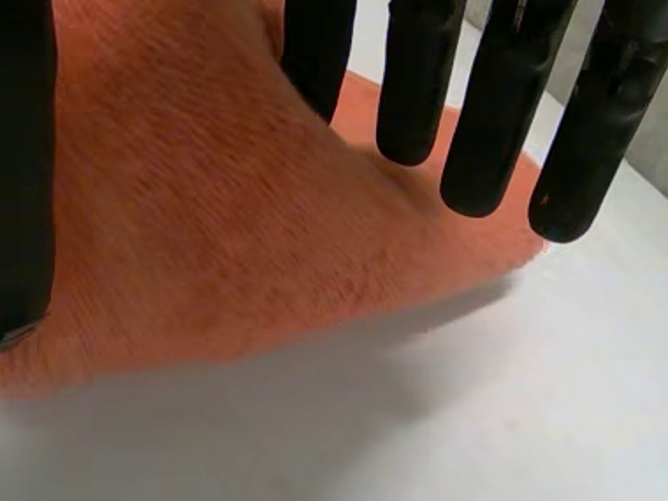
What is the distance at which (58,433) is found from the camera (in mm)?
130

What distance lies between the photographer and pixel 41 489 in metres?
0.121

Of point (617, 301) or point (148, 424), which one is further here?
point (617, 301)

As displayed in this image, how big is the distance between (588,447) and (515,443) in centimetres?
3.6

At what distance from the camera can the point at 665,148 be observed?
0.601m

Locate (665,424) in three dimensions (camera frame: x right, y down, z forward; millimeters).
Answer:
(129, 68, 267)

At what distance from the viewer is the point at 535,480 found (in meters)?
0.198

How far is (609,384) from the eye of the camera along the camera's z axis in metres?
0.267

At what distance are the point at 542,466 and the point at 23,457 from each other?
0.147m

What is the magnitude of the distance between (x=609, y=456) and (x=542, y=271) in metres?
0.103

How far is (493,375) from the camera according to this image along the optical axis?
0.228m

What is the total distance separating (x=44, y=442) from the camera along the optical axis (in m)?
0.128

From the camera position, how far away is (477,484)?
183 mm

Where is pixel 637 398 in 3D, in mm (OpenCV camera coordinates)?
(119, 58, 271)

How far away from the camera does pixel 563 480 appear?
0.672ft

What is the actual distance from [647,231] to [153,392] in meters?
0.412

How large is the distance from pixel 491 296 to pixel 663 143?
1.358 ft

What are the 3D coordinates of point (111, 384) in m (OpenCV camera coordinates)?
(-0.047, 0.029, 0.145)

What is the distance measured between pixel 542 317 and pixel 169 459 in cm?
18.3
